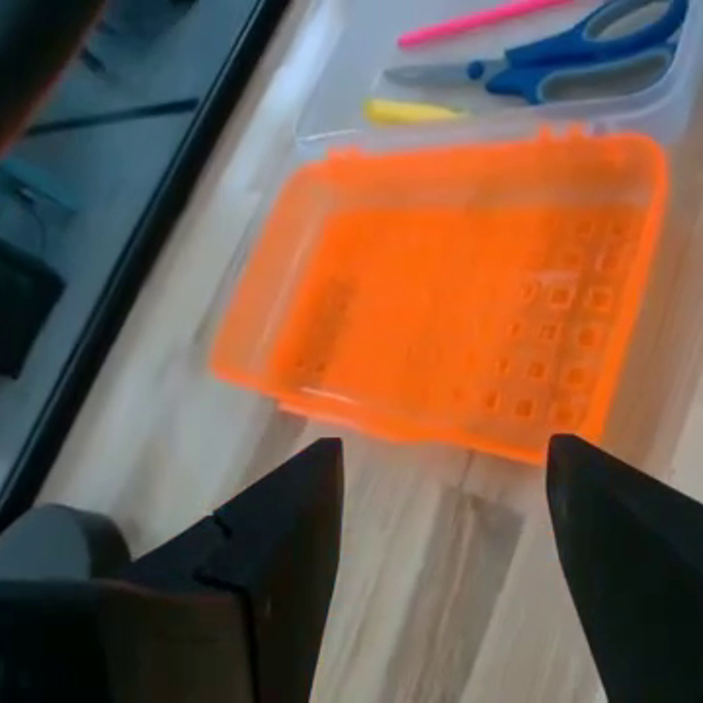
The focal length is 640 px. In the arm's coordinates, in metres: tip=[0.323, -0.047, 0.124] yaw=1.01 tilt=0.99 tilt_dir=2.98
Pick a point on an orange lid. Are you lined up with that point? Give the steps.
Orange lid: at (444, 293)
Where the gripper would land if lowered vertically: (637, 592)
Offset right in the picture ≈ -0.062 m
Offset up in the picture ≈ 0.142 m
Picture right, in the arm's axes = (cos(yaw), sin(yaw)) = (cos(1.01), sin(1.01)) = (0.532, 0.847)
Picture up, in the arm's axes = (-sin(yaw), cos(yaw)) = (-0.847, 0.532)
Move = offset right × picture right + offset up × picture up = -0.062 × (0.532, 0.847) + 0.142 × (-0.847, 0.532) = (-0.153, 0.023) m
Goal = tip + move = (0.323, -0.047) + (-0.153, 0.023) = (0.170, -0.024) m
Length of the move = √((-0.153)² + 0.023²) = 0.155 m
Lined up (within 0.02 m)? 0.155 ≥ 0.02, so no
